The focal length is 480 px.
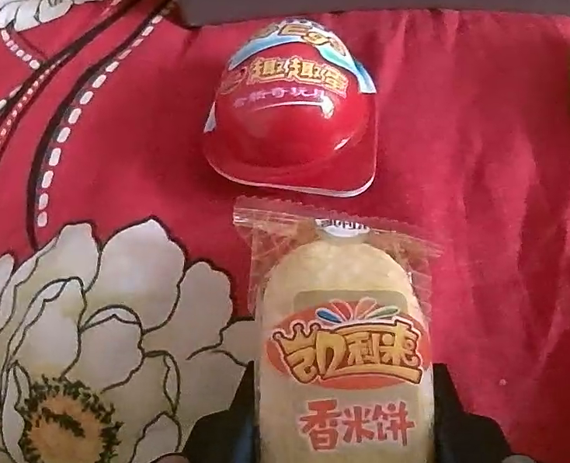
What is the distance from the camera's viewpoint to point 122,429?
0.389ft

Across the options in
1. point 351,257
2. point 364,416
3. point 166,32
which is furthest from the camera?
point 166,32

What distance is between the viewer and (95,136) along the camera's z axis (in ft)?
0.523

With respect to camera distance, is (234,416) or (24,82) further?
(24,82)

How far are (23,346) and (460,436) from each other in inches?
4.61

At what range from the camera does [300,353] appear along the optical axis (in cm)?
9.6

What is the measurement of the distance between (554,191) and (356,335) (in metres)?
0.094

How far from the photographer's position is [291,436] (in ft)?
0.287

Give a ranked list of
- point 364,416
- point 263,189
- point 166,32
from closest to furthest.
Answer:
point 364,416
point 263,189
point 166,32

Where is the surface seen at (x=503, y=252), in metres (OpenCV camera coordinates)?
(0.066, 0.006, 0.134)

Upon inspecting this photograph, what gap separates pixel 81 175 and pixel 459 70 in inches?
5.71

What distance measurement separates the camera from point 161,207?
0.483ft

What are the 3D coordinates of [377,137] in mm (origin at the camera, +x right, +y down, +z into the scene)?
(31, -32, 157)

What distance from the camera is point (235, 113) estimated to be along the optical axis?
13.0cm

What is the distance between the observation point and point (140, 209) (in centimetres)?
14.6

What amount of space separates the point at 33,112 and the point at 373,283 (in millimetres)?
142

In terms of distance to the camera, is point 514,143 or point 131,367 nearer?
point 131,367

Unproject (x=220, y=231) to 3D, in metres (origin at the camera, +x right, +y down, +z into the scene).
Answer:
(-0.020, 0.000, 0.145)

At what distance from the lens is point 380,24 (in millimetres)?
189

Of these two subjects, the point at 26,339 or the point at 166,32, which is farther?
the point at 166,32

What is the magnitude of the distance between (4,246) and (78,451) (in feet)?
0.227

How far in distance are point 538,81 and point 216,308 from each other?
0.151 metres

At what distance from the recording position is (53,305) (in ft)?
0.420
